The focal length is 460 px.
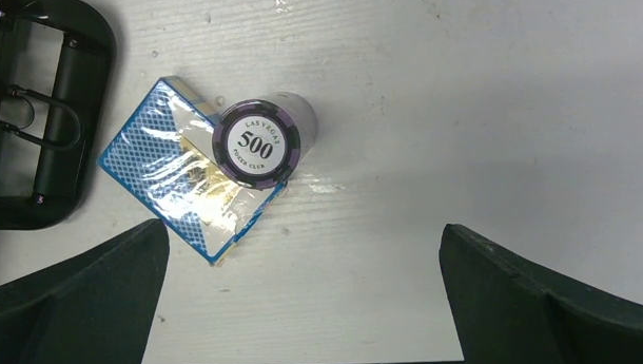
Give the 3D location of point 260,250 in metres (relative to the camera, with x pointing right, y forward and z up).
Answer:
(-0.038, 0.286, -0.043)

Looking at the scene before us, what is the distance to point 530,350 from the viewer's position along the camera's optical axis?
9.0 cm

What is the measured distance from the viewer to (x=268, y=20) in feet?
0.831

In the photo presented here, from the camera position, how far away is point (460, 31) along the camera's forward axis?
9.71 inches

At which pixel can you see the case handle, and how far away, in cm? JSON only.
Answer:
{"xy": [62, 122], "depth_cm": 25.3}

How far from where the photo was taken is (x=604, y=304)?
8.2 cm

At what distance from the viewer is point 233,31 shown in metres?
0.256

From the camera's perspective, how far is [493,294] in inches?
4.22

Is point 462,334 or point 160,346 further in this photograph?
point 160,346

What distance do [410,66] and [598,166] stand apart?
0.390ft

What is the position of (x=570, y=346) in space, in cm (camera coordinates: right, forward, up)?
(4.1, 7.7, -2.7)

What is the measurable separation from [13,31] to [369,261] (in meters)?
0.237

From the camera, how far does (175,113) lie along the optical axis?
0.248 meters

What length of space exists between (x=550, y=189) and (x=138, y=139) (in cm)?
23.5

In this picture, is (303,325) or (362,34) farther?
(303,325)

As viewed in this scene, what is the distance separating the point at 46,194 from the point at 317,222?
0.161 m

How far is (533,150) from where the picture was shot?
25.8cm
